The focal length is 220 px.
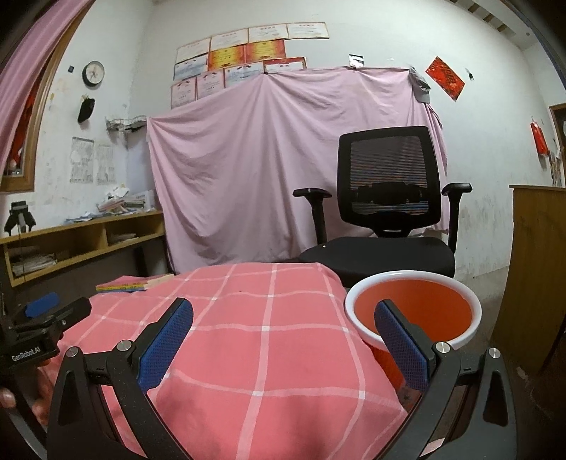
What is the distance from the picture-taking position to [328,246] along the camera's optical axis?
0.758m

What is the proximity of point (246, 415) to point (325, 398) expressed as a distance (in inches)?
2.83

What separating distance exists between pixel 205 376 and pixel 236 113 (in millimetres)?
1327

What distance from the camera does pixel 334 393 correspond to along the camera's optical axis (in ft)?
0.518

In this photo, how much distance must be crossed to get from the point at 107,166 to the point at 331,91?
5.031ft

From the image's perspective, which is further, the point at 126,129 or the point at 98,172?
the point at 126,129

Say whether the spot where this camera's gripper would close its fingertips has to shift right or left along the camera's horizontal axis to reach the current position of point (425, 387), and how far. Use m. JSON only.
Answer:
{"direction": "right", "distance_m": 0.051}

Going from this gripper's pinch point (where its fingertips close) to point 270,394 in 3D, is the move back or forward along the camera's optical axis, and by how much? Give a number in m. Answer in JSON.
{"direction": "forward", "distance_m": 0.033}

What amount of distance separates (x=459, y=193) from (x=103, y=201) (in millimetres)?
1772

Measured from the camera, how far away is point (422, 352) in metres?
0.062

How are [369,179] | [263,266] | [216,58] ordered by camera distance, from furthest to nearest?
[216,58] > [369,179] > [263,266]

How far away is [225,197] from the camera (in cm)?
122.6

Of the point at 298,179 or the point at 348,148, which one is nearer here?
the point at 348,148

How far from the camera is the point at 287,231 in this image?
120.5 cm

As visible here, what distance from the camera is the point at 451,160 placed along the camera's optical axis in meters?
1.096

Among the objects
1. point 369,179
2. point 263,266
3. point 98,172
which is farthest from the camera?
point 98,172

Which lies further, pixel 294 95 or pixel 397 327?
pixel 294 95

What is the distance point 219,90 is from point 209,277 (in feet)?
4.125

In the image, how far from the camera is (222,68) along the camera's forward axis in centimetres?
111.5

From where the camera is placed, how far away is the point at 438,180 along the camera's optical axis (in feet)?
2.211

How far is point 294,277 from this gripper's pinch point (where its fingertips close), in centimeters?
30.1

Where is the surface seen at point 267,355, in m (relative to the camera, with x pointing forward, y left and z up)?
(0.219, 0.015, -0.134)

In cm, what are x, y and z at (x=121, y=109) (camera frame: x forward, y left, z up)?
(109.5, 120.8, 96.1)

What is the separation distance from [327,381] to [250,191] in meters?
1.133

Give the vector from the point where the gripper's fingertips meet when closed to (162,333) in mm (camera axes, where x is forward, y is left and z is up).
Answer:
(-52, 52, -5)

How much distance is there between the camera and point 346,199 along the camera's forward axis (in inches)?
36.86

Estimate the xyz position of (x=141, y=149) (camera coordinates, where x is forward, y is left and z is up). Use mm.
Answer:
(1232, 995, 620)
